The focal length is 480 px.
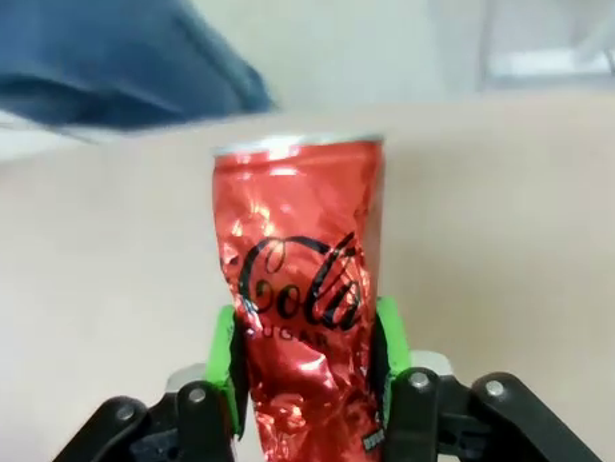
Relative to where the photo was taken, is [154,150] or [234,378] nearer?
[234,378]

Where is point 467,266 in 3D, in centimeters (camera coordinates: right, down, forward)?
(9.0, 2.0, 26.2)

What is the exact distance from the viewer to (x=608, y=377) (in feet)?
0.80

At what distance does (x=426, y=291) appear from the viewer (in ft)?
0.88

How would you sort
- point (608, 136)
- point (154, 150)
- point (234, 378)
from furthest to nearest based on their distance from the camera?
point (154, 150) → point (608, 136) → point (234, 378)

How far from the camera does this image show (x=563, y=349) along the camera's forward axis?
9.84 inches

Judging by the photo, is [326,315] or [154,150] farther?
[154,150]

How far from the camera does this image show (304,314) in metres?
0.13

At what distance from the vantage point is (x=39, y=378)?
0.32 metres

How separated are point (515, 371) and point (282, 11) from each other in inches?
44.90

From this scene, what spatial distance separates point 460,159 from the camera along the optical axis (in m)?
0.26

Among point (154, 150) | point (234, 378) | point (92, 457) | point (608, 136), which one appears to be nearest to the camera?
point (92, 457)

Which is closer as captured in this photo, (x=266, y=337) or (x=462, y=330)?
(x=266, y=337)

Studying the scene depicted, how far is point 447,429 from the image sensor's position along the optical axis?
10.5 centimetres

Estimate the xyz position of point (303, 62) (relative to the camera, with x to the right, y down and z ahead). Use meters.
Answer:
(-0.008, -0.420, 1.159)

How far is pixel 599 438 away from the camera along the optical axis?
0.24m

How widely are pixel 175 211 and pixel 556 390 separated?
258 millimetres

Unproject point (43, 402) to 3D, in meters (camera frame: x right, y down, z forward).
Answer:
(-0.204, 0.135, 0.323)

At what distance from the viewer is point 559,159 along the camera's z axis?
251 millimetres

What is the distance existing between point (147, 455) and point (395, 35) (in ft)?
3.85

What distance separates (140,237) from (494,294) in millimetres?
220

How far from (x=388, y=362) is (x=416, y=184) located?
166 millimetres

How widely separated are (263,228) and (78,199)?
23.4 centimetres
